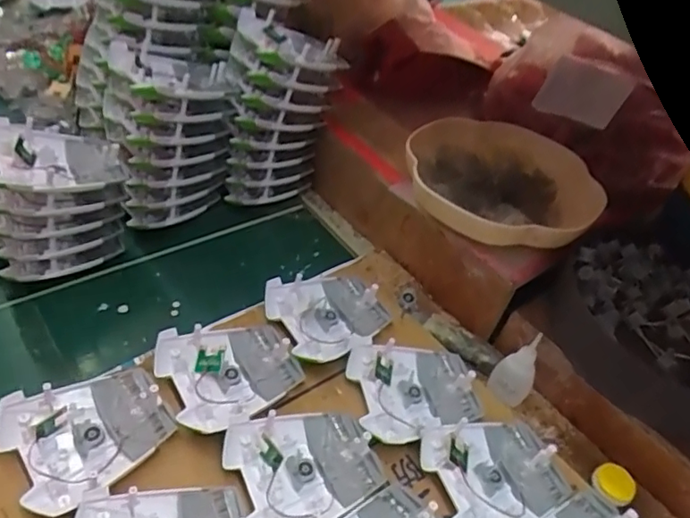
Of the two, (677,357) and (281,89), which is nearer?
(677,357)

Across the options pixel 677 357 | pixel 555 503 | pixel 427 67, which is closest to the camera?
pixel 555 503

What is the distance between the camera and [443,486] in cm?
43.4

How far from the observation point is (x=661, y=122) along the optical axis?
60.6cm

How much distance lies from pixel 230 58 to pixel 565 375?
0.474 m

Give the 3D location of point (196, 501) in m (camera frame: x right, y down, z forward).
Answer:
(-0.105, 0.170, 0.392)

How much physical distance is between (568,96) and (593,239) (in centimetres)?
18.5

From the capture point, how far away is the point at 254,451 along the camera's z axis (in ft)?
1.387

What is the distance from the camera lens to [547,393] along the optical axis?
1.716 ft

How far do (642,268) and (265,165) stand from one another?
405 mm

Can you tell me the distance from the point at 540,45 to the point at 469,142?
14.9 cm

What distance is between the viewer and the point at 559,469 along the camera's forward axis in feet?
1.518

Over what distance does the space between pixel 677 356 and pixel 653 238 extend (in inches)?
6.15

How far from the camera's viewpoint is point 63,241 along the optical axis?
1.630 ft

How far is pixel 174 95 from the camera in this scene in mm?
513

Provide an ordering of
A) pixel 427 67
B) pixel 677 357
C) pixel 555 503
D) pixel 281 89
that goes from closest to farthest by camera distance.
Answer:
pixel 555 503 → pixel 677 357 → pixel 281 89 → pixel 427 67

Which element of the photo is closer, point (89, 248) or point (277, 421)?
point (277, 421)

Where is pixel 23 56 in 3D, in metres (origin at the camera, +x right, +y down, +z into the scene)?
(-0.416, -0.262, 0.723)

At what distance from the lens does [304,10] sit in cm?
74.5

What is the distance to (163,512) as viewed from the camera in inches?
15.15

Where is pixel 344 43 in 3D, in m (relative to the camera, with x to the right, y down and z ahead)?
(-0.001, -0.312, 0.809)

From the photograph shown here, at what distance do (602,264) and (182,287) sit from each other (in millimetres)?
413

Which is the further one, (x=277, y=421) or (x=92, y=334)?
(x=92, y=334)
